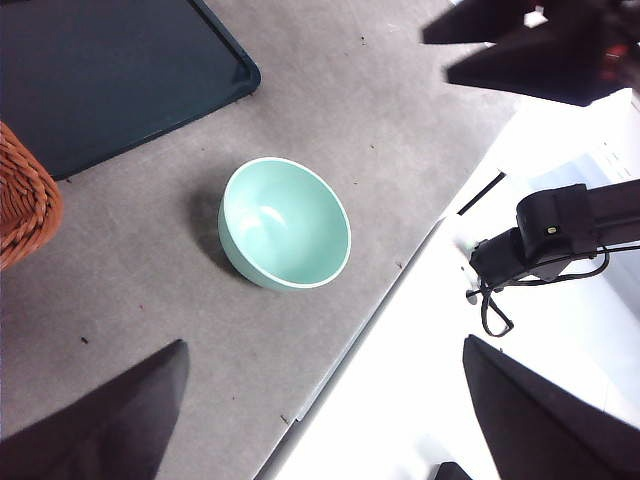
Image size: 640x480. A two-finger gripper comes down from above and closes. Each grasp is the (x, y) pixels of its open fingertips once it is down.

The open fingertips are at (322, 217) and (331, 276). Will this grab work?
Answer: No

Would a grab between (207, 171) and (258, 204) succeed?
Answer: Yes

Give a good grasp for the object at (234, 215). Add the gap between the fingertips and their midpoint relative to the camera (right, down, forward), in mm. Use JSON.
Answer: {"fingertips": [[276, 238], [351, 274]], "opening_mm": 79, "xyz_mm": [-11, 15, 401]}

